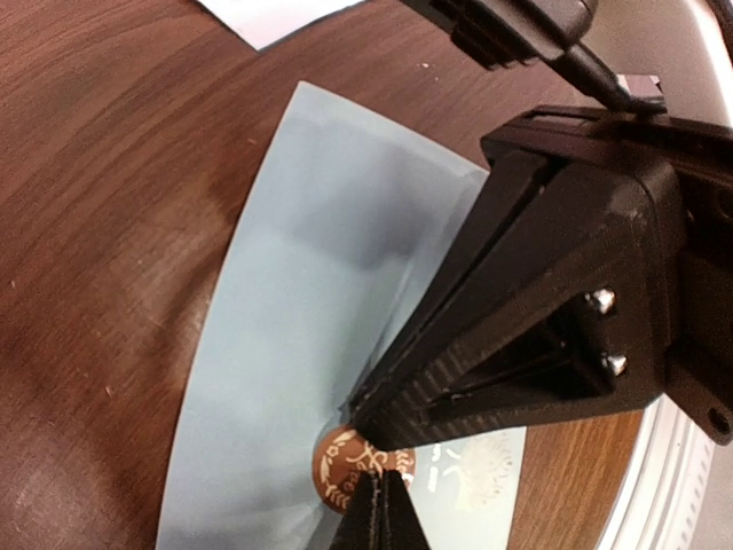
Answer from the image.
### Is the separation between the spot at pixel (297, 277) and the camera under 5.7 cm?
No

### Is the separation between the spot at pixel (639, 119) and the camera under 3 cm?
No

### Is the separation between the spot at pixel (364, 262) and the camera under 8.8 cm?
No

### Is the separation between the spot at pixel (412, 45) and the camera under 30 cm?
Yes

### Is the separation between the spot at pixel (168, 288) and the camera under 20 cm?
Yes

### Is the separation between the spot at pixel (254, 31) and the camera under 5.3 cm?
No

